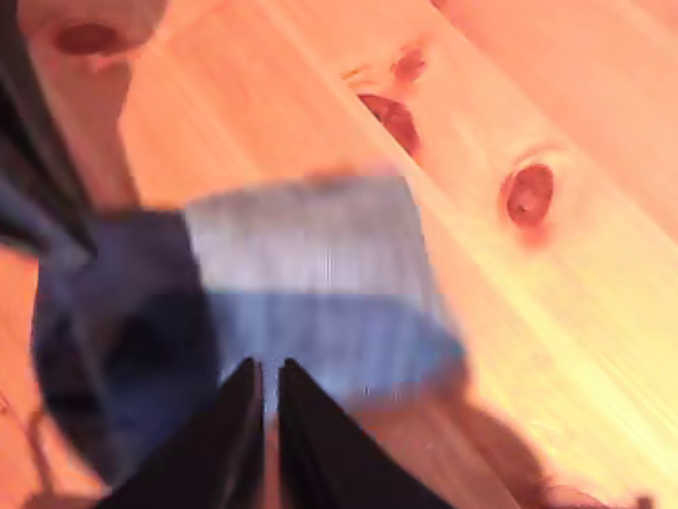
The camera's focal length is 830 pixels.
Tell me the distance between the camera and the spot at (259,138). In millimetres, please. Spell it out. Three hundred fourteen millimetres
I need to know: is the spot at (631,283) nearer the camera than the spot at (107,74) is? Yes
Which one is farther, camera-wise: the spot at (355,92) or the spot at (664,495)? The spot at (355,92)
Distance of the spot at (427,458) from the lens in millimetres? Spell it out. Two hundred seventy millimetres
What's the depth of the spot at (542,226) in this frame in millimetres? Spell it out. Two hundred ninety-two millimetres
